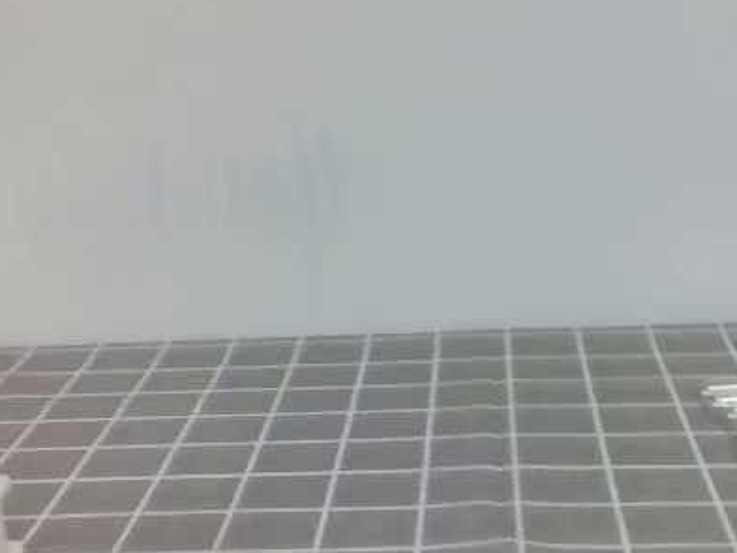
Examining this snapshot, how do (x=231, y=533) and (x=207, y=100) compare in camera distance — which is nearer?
(x=231, y=533)

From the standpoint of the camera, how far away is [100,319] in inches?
31.34

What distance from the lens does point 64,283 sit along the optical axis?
79.1cm

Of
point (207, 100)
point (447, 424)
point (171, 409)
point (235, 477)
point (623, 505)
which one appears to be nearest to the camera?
point (623, 505)

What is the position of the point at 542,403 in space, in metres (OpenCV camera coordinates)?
(0.100, 0.073, 0.647)

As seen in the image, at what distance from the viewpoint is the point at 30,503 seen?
0.58 m

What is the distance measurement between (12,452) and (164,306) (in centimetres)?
17.9

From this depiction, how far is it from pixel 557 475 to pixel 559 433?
4.8 centimetres

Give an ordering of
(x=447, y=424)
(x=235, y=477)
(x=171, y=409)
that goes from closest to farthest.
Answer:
(x=235, y=477) < (x=447, y=424) < (x=171, y=409)

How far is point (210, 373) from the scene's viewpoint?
72.7cm

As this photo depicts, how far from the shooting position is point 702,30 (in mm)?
676

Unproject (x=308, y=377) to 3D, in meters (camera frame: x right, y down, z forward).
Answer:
(-0.038, 0.063, 0.711)

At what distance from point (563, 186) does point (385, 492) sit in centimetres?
25.9

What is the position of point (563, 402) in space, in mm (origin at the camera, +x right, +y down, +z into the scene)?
(112, 72, 648)

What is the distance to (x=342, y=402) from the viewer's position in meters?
0.67

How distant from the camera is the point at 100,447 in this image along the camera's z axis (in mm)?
633

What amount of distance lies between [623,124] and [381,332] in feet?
0.69

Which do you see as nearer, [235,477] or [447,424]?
[235,477]

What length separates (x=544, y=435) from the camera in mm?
606

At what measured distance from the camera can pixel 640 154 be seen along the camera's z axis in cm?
71.0

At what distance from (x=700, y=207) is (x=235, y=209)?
0.30 m

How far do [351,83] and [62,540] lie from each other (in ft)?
1.07
